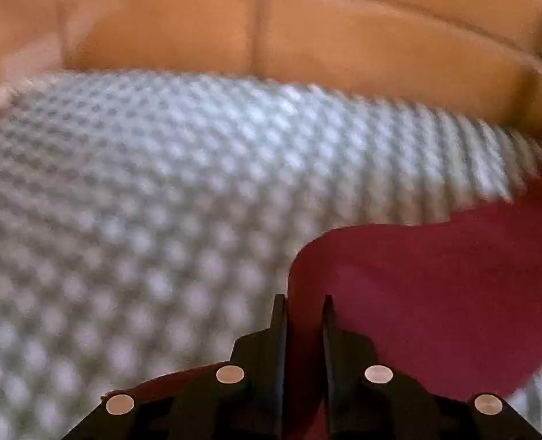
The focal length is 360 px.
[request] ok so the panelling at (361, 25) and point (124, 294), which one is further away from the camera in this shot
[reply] the panelling at (361, 25)
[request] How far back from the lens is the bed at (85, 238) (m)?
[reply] 0.235m
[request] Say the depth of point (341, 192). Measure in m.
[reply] 0.284m
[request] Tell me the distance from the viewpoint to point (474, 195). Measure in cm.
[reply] 28.0cm
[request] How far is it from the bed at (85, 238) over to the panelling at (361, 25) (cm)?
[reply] 35.2cm
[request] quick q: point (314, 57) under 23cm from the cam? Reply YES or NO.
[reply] NO
